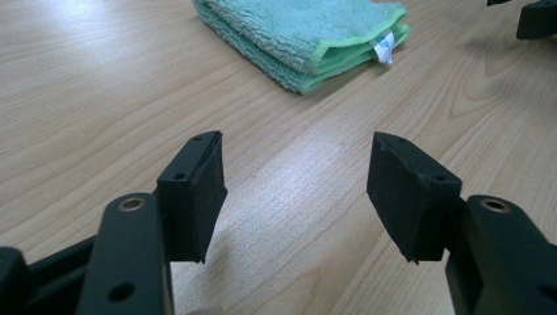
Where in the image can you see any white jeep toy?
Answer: I can't see the white jeep toy here.
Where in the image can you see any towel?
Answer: (309, 33)
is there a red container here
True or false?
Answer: false
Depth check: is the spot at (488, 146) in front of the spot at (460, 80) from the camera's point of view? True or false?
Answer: true
